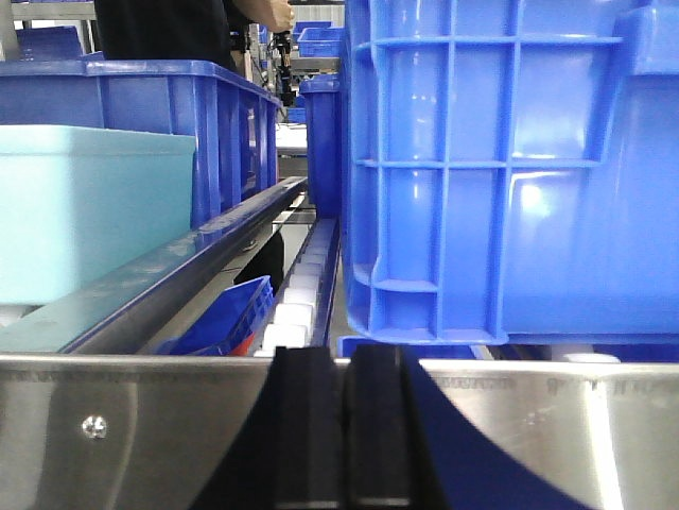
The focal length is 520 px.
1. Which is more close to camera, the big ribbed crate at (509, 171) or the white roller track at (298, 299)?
big ribbed crate
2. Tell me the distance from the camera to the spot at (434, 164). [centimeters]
24.9
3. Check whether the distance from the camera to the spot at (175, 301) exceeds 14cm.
Yes.
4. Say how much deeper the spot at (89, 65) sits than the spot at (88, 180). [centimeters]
14.5
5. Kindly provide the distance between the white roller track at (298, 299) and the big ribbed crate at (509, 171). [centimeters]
16.9
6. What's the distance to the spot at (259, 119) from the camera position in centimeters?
73.0
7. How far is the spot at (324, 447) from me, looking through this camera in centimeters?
7.7
